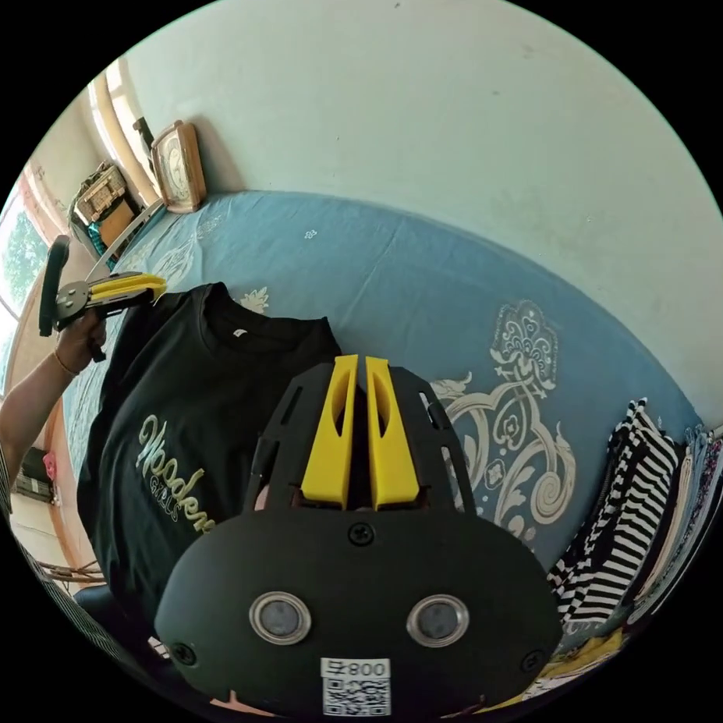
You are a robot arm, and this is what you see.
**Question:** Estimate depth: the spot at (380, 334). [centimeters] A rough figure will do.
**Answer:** About 30 centimeters

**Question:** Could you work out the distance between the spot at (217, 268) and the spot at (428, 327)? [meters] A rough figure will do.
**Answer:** About 0.46 meters

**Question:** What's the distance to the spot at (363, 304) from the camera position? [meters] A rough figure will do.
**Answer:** About 0.32 meters

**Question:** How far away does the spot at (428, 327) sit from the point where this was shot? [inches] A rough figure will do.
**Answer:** About 12 inches

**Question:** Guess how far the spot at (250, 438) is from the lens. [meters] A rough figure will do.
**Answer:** About 0.25 meters

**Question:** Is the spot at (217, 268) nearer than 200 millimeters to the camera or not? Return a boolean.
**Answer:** False

